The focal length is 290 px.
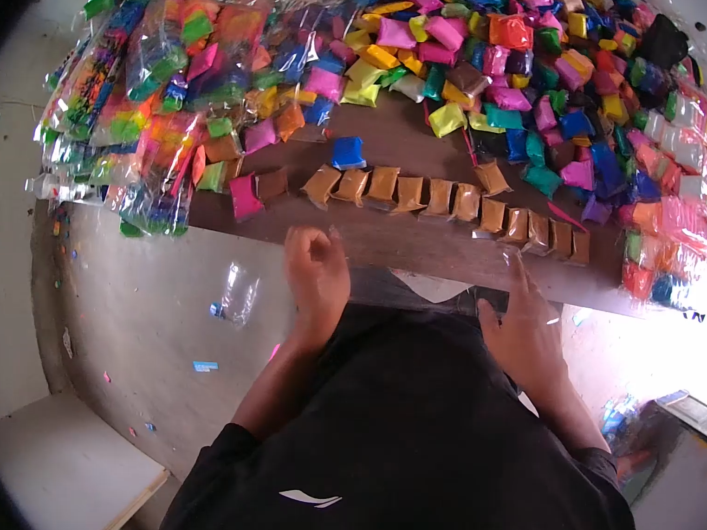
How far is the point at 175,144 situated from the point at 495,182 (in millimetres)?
529

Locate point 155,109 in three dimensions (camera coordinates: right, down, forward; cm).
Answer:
(-34.5, -25.9, 34.3)

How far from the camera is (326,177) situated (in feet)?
1.36

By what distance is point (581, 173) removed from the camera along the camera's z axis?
35.0cm

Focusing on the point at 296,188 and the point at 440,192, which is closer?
the point at 440,192

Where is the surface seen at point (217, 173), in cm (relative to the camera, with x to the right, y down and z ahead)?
(-24.2, -15.8, 44.3)

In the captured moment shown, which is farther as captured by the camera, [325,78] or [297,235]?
[325,78]

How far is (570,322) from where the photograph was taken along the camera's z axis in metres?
1.00

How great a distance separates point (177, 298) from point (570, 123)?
155.2 centimetres

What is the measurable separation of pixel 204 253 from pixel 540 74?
133.1cm

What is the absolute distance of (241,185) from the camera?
1.458 feet

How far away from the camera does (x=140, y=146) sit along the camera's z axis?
1.202ft

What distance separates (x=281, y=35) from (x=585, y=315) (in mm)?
1525

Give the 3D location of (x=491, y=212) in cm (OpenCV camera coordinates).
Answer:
(20.5, -8.0, 38.8)

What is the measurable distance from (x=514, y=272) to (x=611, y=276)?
0.973 ft

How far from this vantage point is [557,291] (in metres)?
0.41

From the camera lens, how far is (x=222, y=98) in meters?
0.34

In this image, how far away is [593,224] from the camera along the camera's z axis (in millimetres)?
374

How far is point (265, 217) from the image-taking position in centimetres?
45.2

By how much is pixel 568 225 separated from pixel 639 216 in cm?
16.3
